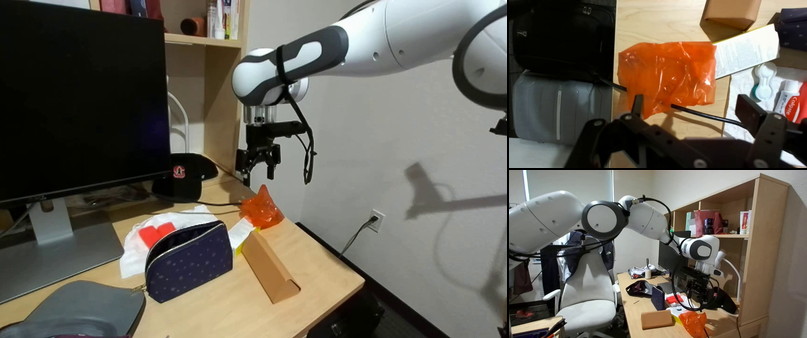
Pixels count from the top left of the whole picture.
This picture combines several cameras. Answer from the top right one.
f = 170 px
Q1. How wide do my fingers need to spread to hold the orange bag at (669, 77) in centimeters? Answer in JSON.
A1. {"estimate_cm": 9.7}

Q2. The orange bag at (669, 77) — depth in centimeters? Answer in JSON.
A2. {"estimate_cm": 23.2}

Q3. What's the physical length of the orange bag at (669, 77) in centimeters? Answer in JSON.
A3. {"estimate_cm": 14.8}

